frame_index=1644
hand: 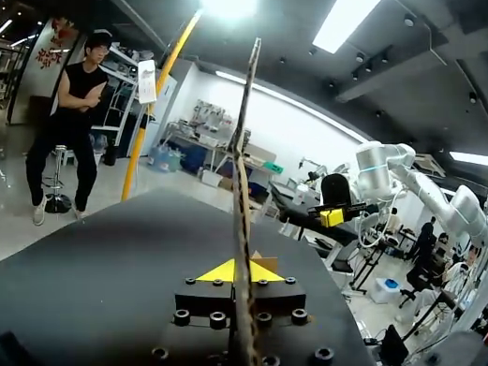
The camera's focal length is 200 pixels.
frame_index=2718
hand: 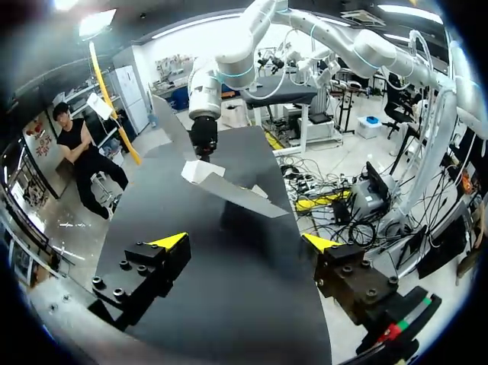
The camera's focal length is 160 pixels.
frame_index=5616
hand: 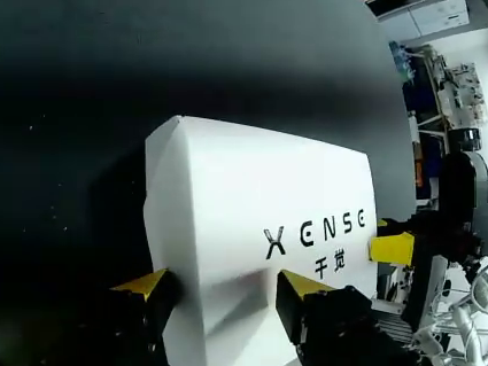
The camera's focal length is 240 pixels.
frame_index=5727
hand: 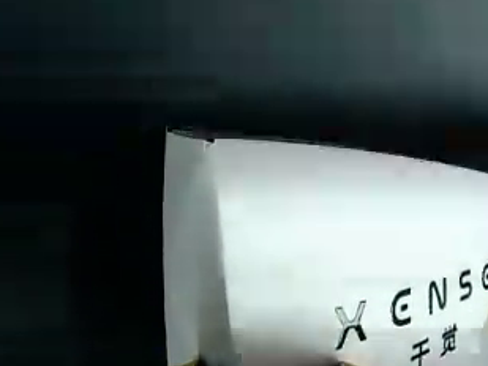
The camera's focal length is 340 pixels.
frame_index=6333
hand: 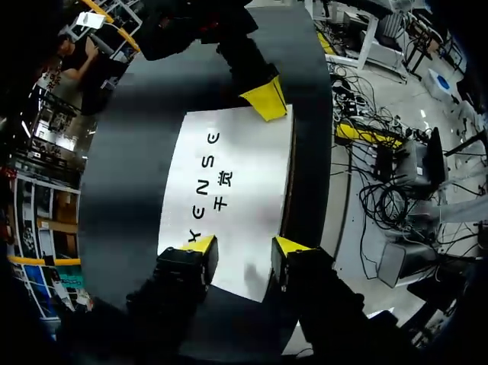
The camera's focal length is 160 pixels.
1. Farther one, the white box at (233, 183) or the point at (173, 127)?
point at (173, 127)
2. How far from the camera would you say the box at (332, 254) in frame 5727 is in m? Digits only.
0.1
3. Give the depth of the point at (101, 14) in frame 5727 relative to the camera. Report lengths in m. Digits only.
0.1
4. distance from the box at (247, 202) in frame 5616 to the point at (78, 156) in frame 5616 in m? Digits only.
0.1
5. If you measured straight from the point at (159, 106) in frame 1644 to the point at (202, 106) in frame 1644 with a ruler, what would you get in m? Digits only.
1.3
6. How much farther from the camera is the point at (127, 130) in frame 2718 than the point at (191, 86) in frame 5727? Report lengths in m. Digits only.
2.9
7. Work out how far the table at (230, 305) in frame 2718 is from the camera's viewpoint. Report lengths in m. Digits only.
0.3
